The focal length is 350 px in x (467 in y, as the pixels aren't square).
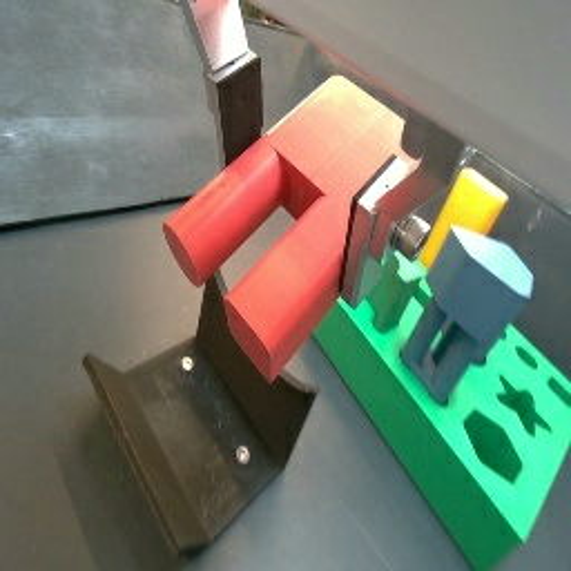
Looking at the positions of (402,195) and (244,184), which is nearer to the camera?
(402,195)

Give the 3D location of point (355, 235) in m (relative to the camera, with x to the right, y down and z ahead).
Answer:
(0.026, -0.013, 0.118)

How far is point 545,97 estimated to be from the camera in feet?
0.18

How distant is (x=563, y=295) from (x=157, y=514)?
551 mm

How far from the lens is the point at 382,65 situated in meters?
0.07

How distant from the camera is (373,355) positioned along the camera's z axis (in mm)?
323

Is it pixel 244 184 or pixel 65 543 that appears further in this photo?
pixel 65 543

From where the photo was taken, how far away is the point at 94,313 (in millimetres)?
307

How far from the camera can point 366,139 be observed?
158 mm

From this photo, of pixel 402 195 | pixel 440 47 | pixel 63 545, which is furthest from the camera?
pixel 63 545

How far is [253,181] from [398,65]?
8.7 cm

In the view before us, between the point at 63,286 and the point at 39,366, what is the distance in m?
0.07

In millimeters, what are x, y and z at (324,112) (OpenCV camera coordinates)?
(22, -62, 166)

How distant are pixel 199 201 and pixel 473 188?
0.37m

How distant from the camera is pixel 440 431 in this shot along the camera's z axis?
28.2cm

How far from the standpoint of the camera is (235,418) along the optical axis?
281mm

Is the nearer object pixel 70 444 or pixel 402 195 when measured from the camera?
pixel 402 195

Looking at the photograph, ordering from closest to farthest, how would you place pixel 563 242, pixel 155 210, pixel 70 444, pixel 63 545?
1. pixel 63 545
2. pixel 70 444
3. pixel 155 210
4. pixel 563 242

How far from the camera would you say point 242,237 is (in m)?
0.15

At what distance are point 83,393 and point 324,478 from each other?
0.19 meters

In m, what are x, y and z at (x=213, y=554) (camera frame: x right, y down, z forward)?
(-0.043, 0.130, 0.223)

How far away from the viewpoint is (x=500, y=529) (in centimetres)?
25.4

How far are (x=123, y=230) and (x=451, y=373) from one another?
0.35 metres
